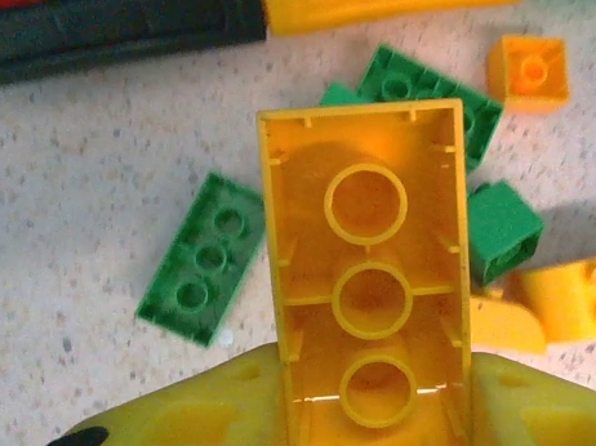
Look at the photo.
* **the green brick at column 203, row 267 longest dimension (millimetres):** 63
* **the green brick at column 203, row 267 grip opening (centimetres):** 3
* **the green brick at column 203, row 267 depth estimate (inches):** 8
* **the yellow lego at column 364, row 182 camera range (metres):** 0.08
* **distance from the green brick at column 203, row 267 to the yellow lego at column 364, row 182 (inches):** 6
